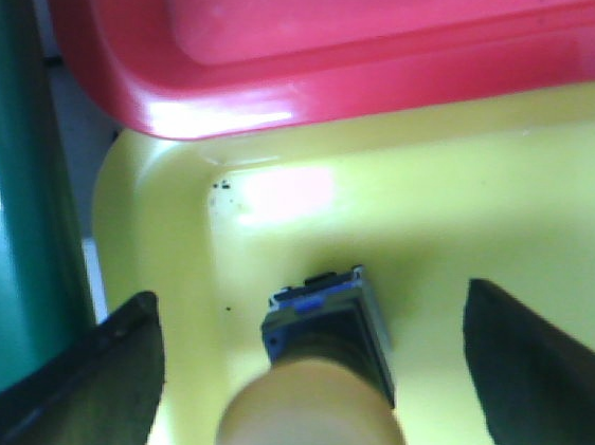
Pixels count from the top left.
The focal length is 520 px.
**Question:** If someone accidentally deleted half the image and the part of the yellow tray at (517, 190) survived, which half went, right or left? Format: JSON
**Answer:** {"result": "left"}

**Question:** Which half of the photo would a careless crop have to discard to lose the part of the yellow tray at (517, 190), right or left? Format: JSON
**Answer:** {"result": "right"}

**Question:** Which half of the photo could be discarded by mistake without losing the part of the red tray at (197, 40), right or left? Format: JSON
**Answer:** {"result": "right"}

